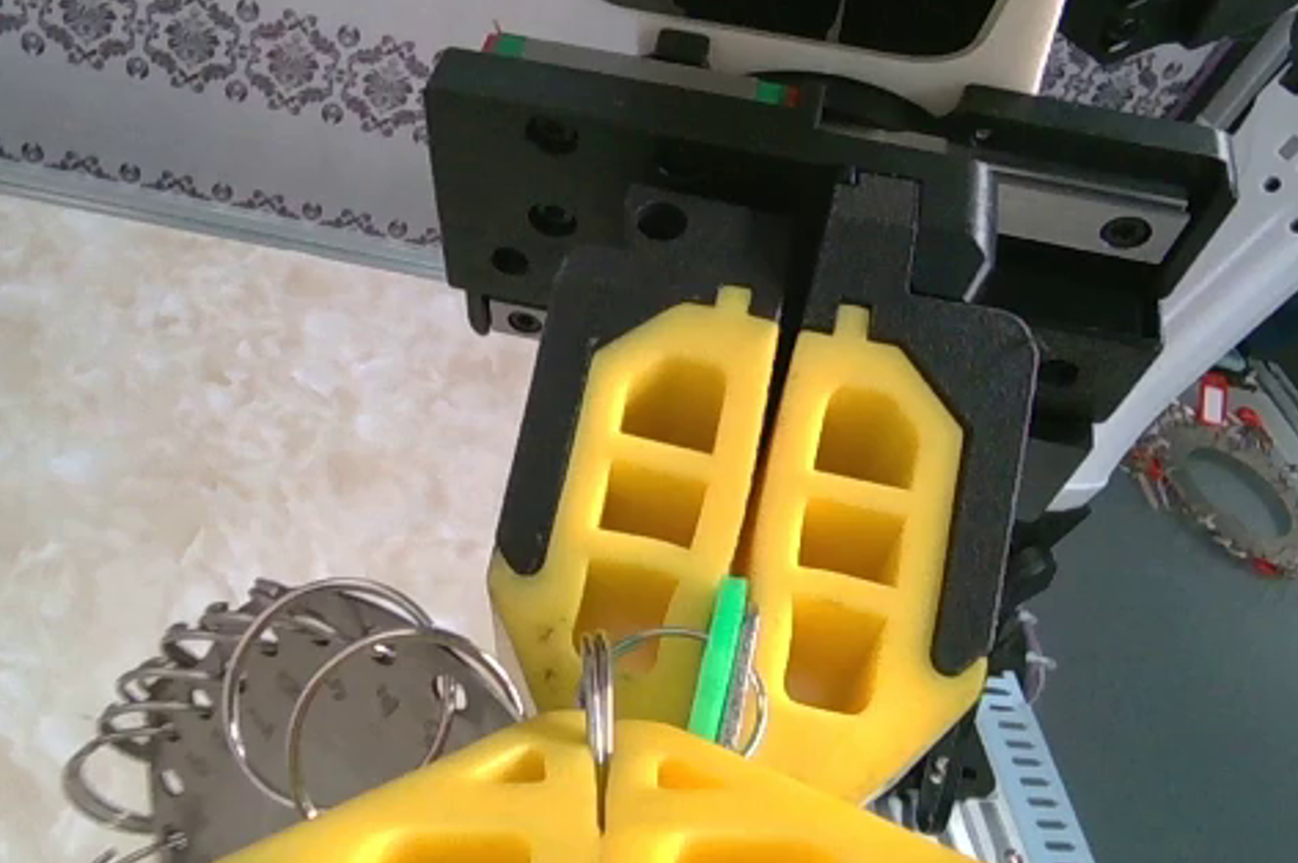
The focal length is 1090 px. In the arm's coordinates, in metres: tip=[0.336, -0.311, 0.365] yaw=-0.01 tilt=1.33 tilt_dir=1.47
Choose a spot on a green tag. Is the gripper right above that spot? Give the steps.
Green tag: at (721, 660)
Spot straight below the gripper: below the picture
Error right in the picture ≈ 0.010 m
Error up in the picture ≈ 0.009 m
Picture right, in the arm's axes = (cos(yaw), sin(yaw)) = (cos(-0.01), sin(-0.01)) = (1.000, -0.010)
Picture up, in the arm's axes = (-sin(yaw), cos(yaw)) = (0.010, 1.000)
Move = error right × picture right + error up × picture up = 0.010 × (1.000, -0.010) + 0.009 × (0.010, 1.000) = (0.010, 0.009) m
Target = tip + move = (0.336, -0.311) + (0.010, 0.009) = (0.346, -0.302) m
Distance to move = √(0.010² + 0.009²) = 0.013 m
Lined up (within 0.02 m)? 0.013 < 0.02, so yes
